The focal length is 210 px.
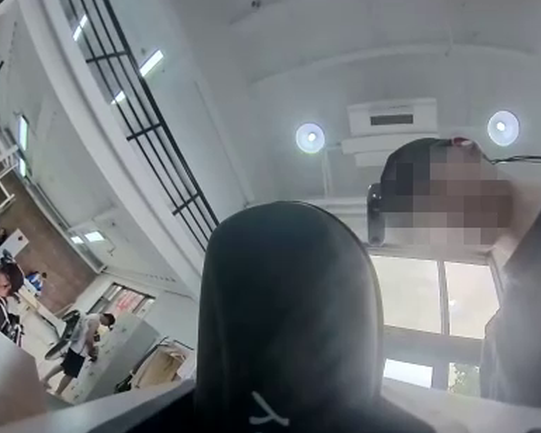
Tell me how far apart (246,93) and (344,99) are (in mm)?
2036

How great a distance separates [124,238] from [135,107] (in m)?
2.452

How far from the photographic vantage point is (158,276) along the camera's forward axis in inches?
165.77

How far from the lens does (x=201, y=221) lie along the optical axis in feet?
12.382

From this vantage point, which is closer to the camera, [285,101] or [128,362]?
[128,362]

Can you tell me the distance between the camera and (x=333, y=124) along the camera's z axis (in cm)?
388.3

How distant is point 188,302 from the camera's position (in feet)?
11.417

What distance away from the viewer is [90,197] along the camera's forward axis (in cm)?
357.0

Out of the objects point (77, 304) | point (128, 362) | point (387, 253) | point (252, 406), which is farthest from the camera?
point (77, 304)

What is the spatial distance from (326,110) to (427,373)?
14.051 ft

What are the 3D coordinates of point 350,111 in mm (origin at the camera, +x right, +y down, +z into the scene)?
(1285, -1784, 3429)

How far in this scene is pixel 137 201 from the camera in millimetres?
2651

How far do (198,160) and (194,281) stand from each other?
2.209 metres

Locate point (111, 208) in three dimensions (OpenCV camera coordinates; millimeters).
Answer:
(-2558, -251, 3099)

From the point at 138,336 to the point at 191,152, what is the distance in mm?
3266

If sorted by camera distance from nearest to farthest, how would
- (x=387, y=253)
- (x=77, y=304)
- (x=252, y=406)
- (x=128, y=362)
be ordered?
(x=252, y=406)
(x=128, y=362)
(x=387, y=253)
(x=77, y=304)

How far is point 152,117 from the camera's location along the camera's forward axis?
3.120m

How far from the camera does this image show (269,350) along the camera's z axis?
85 millimetres

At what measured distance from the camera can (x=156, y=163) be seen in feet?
10.330

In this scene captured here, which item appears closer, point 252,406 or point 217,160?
point 252,406

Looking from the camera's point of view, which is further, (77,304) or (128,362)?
(77,304)

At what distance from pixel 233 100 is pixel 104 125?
2.681 meters

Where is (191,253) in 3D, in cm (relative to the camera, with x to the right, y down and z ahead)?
(-125.1, 55.2, 324.5)
